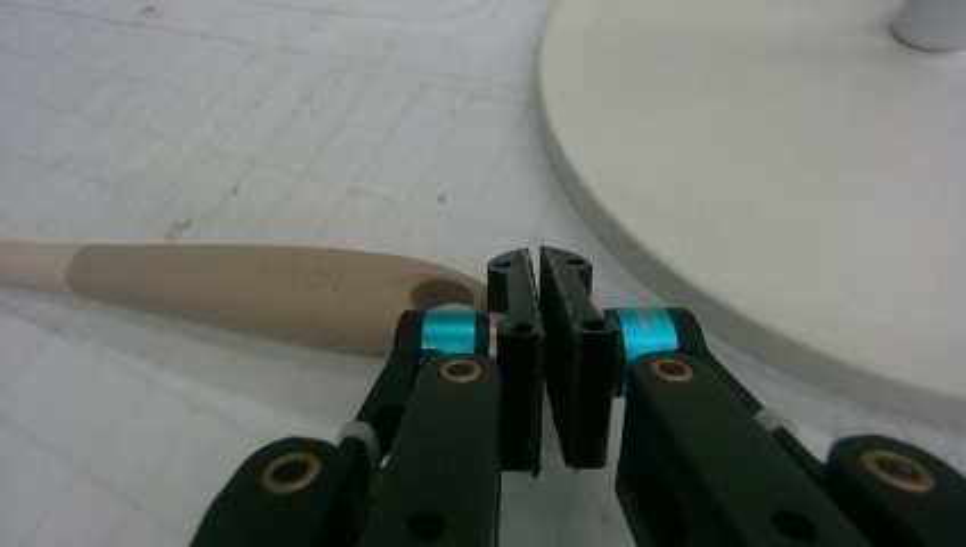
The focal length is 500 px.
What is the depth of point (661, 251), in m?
0.110
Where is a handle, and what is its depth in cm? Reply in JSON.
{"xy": [304, 295], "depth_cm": 10.4}
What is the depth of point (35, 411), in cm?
12.5
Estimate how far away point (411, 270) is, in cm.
9.9
